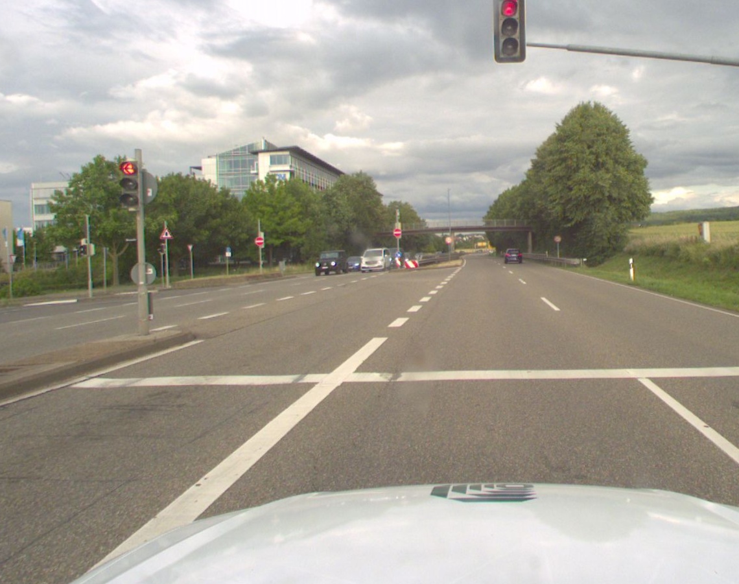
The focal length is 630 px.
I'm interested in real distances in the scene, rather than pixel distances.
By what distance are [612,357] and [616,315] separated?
5.36 metres

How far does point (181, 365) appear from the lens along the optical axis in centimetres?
951

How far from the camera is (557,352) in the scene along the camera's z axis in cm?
887

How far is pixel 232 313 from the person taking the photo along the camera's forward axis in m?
17.9

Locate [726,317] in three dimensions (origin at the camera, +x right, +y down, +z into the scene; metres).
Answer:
(7.41, 0.56, 12.03)

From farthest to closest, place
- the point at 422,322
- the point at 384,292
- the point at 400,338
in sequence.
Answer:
1. the point at 384,292
2. the point at 422,322
3. the point at 400,338

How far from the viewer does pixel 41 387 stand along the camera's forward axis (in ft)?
27.0

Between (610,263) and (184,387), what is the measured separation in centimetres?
4222

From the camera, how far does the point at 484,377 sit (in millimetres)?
7366

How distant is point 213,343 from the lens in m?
11.4

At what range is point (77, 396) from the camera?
25.6 ft

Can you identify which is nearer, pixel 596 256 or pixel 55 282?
pixel 596 256

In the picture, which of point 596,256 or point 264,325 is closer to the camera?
point 264,325

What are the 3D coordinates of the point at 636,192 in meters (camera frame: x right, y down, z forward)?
(20.76, -7.55, 45.56)

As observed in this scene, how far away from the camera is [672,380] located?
22.2 feet

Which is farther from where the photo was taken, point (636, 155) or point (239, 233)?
point (239, 233)

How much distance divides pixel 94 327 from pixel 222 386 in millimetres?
10524

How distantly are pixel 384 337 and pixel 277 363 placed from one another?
8.51 feet

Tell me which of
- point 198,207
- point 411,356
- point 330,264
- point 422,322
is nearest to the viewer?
point 411,356

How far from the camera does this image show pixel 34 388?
8.14 meters

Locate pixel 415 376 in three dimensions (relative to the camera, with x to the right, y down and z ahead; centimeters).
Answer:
(61, 99, 763)

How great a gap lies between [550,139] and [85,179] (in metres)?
39.1

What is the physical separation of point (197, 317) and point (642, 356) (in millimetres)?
12071
